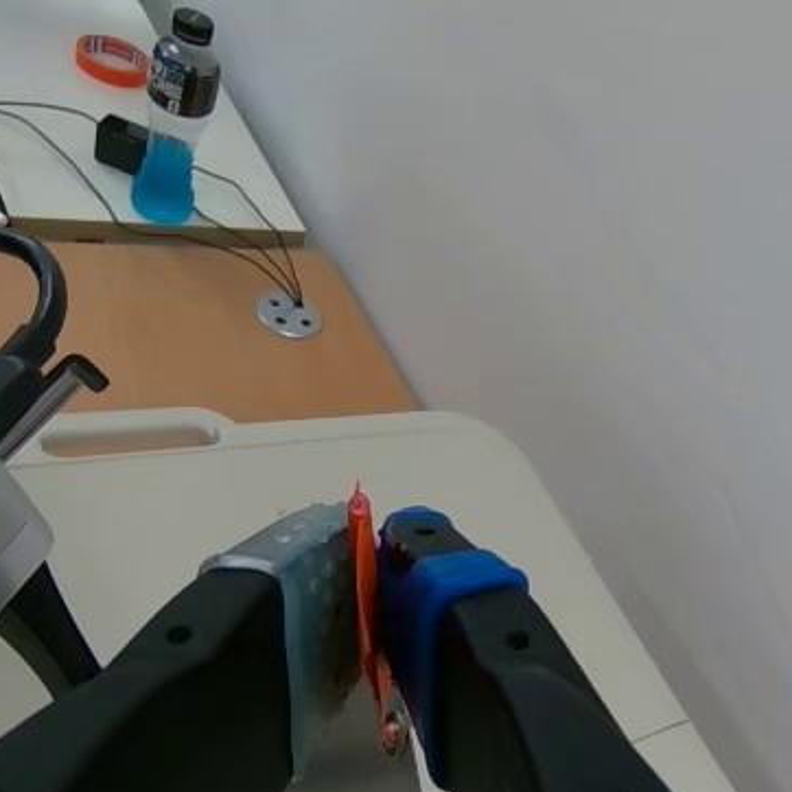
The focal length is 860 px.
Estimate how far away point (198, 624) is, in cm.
9.1
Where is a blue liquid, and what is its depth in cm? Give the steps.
Pixel: (165, 176)
Edges: (161, 136), (161, 222)
Size in pixels = 222 - 136 = 86 px
Real size ~ 9.0 cm
Depth = focal length * real size / size in pixels = 860 * 9.0 / 86 = 90.0 cm
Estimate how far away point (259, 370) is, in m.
0.892
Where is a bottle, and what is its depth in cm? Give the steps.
Pixel: (184, 77)
Edges: (150, 110), (206, 121)
Size in pixels = sqrt((206 - 150)**2 + (121 - 110)**2) = 57 px
Real size ~ 5.8 cm
Depth = focal length * real size / size in pixels = 860 * 5.8 / 57 = 87.5 cm
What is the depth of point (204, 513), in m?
0.487
